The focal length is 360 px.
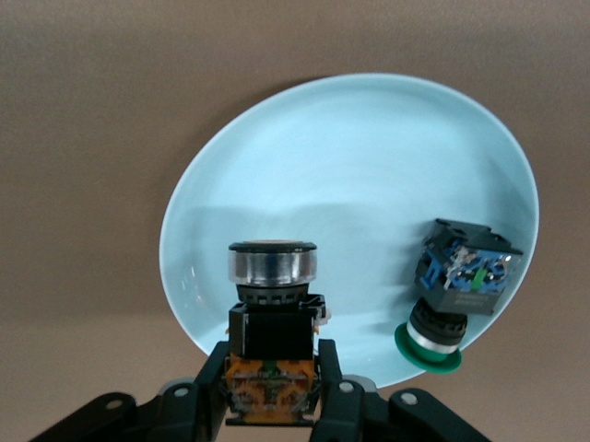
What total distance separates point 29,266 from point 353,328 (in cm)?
17.9

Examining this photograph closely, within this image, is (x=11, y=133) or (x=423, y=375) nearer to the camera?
(x=11, y=133)

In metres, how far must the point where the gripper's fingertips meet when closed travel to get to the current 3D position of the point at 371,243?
0.076

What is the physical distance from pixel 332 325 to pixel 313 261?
3.30 inches

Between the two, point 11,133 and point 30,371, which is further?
point 30,371

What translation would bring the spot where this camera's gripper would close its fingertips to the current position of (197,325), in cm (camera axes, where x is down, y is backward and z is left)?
(-0.9, -2.5, 4.3)

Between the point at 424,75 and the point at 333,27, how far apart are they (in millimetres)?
44

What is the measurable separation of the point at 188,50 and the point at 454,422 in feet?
0.510

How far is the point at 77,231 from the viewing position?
17.3cm

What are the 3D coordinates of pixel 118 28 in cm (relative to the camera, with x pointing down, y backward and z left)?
(-7.5, -13.4, 6.8)

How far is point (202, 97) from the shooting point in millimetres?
148

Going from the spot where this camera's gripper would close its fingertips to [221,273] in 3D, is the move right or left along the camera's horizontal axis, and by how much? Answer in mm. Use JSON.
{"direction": "left", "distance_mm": 30}

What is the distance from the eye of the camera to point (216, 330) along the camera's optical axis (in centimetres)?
19.8

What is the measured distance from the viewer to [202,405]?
0.391 feet

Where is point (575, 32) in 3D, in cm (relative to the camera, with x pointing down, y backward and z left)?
(-8.0, -14.8, -11.5)

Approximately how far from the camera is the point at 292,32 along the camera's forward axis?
13.9cm

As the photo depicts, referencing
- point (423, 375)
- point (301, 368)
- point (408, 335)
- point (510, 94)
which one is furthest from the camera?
point (423, 375)

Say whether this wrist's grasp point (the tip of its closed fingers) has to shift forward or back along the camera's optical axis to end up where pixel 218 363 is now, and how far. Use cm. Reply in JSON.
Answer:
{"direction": "back", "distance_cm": 2.4}

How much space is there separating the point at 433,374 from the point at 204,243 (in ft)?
0.599

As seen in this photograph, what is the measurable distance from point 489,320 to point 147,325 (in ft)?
0.636

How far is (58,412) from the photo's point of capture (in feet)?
0.770

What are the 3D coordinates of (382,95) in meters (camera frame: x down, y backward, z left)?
(-0.054, -0.148, -0.035)

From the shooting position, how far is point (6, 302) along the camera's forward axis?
0.190 meters

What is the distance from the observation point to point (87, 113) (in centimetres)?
14.7

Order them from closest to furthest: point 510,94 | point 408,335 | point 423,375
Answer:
point 510,94 < point 408,335 < point 423,375

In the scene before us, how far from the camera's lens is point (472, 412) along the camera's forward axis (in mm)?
272

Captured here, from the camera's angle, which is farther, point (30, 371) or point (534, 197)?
point (30, 371)
